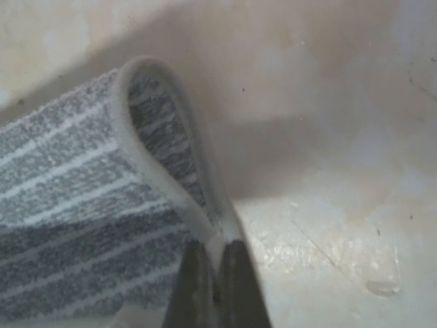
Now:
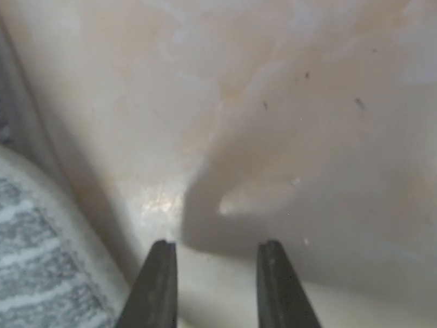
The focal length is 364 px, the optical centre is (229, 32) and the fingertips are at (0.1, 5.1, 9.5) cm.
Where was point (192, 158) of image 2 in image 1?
[318, 258]
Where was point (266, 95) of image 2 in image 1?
[380, 225]
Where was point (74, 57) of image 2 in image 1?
[239, 174]
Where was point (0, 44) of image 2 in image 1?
[205, 148]
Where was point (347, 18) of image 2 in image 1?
out of view
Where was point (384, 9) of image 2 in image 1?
out of view
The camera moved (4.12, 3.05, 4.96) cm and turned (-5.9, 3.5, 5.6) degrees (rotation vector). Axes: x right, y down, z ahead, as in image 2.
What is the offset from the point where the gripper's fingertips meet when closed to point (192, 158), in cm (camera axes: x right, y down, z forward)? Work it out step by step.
Match in image 1: (318, 258)
Lens distortion: small
Without the rotation = (318, 258) rotated by (5.9, -3.5, -5.6) degrees = (309, 199)
Shift in x = 309 − 192 = 117 px
Pixels from centre = 309 − 229 = 80 px
Depth = (focal length × move right − pixels from centre × move ahead) / shift = (364 × 4.12 − 80 × 4.96) / 117 = (1499.68 − 396.8) / 117 = 1102.88 / 117 = 9.4 cm
Right of the camera ≈ -1.0 cm
Down from the camera ≈ 3.0 cm
Offset = (right, down, depth) − fingertips = (-1.0, 3.0, 9.4) − (0.1, 5.1, 9.5) = (-1.1, -2.1, -0.1) cm
Is that point where the fingertips would close? no
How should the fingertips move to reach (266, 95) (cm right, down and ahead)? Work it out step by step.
Match in image 1: (380, 225)
Lens distortion: small
Without the rotation = (380, 225) rotated by (5.9, -3.5, -5.6) degrees = (364, 162)
Shift in x = 364 − 266 = 98 px
Pixels from centre = 364 − 229 = 135 px
Depth = (focal length × move right − pixels from centre × move ahead) / shift = (364 × 4.12 − 135 × 4.96) / 98 = (1499.68 − 669.6) / 98 = 830.08 / 98 = 8.5 cm
Right of the camera = (x − centre x) × depth / focal length = (266 − 229) × 8.5 / 364 = 0.9 cm
Down from the camera = (y − centre y) × depth / focal length = (95 − 32) × 8.5 / 364 = 1.5 cm
Offset = (right, down, depth) − fingertips = (0.9, 1.5, 8.5) − (0.1, 5.1, 9.5) = (0.8, -3.6, -1.0) cm
Is that point where the fingertips would close? no
